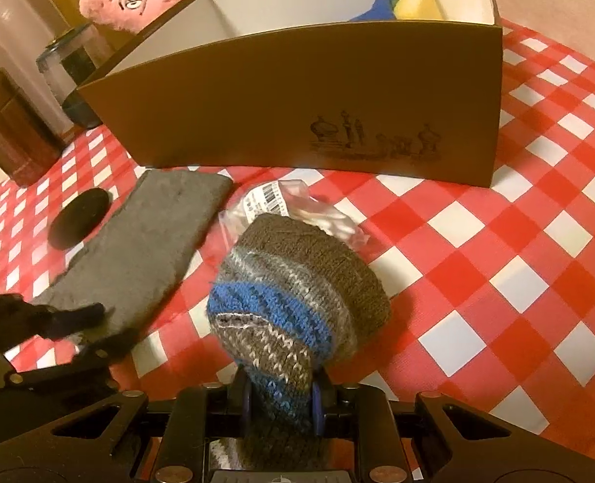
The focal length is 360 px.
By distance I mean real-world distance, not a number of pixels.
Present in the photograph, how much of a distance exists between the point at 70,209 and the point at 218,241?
0.220m

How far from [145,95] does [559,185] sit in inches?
12.44

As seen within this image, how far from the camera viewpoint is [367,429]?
70 mm

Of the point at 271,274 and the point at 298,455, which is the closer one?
the point at 298,455

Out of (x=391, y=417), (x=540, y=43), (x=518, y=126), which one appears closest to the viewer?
(x=391, y=417)

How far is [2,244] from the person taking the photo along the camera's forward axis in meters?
0.402

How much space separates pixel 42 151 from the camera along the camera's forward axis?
0.462 m

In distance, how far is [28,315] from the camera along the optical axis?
0.585 ft

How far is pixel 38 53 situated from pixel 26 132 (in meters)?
0.953

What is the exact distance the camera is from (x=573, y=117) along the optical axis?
234 mm

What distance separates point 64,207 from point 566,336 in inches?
19.84

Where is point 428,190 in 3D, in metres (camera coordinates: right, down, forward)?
(0.088, -0.036, 0.235)

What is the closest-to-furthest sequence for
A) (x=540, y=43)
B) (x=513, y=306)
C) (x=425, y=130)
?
1. (x=513, y=306)
2. (x=425, y=130)
3. (x=540, y=43)

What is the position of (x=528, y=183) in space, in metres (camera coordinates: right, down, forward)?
(0.159, -0.044, 0.213)

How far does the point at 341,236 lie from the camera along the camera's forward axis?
8.14 inches

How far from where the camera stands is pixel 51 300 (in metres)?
0.285

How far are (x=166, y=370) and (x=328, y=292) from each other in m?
0.147

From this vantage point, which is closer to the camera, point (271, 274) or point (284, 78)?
point (271, 274)

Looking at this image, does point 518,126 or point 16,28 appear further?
point 16,28

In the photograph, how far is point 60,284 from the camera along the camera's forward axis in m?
0.294

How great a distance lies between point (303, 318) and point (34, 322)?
180mm

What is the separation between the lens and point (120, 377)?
224 mm

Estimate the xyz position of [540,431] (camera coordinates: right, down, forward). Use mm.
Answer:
(122, 88, 132)
